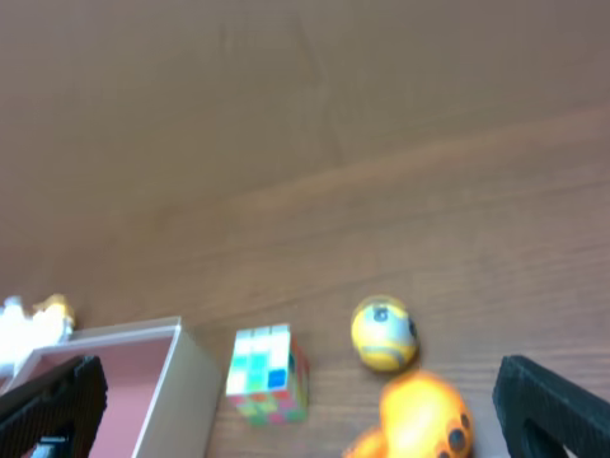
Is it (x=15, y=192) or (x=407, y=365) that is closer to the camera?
(x=407, y=365)

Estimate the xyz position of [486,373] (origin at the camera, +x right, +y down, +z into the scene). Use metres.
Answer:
(0.151, 0.120, 0.346)

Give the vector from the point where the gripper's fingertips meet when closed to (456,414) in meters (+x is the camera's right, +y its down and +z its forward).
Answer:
(0.104, 0.089, 0.183)

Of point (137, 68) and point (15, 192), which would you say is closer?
point (137, 68)

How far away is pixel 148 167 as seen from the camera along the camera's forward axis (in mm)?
717

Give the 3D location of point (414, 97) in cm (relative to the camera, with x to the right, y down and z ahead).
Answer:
(15.6, -18.7, 59.0)

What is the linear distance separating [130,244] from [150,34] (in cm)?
34.5

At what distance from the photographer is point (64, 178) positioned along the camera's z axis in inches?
29.64

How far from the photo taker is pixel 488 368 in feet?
1.14

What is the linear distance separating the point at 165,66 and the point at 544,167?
0.53m

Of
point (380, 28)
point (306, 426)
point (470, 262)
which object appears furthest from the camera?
point (380, 28)

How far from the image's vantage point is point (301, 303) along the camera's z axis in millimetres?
475

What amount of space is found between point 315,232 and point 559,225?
0.28m

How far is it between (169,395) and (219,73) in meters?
0.44

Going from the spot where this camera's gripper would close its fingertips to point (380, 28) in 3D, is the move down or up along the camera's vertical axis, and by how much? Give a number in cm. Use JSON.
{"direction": "up", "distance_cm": 29.5}

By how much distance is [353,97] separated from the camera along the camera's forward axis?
59.9 centimetres

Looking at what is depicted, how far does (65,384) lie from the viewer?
80mm

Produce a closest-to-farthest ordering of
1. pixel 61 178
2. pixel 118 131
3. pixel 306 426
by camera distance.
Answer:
pixel 306 426 < pixel 118 131 < pixel 61 178

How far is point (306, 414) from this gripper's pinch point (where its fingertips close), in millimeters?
306

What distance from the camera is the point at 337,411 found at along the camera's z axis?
0.36 metres

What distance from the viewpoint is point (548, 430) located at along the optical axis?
0.08m

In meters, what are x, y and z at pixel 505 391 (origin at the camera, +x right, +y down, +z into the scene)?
(0.044, 0.036, 0.092)

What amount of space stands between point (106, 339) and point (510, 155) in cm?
53.0

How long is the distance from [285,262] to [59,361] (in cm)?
27.8

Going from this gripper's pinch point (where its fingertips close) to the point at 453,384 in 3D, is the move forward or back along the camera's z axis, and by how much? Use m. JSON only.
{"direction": "forward", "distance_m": 0.253}

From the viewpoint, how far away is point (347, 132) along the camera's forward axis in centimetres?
63.7
